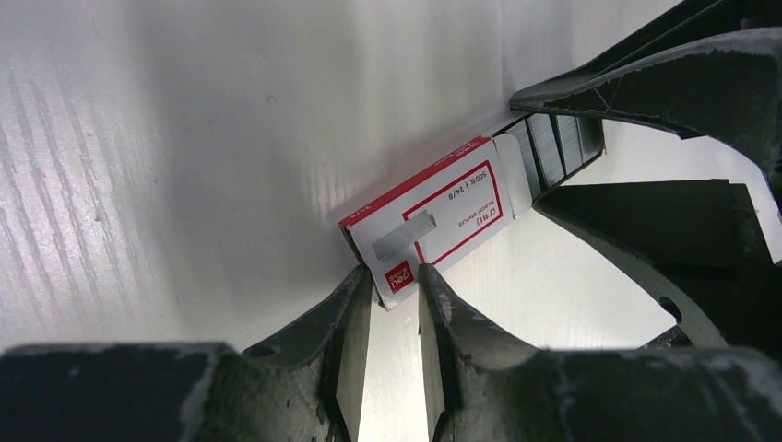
Grasp planning: width of the red-and-white box?
About 37 millimeters

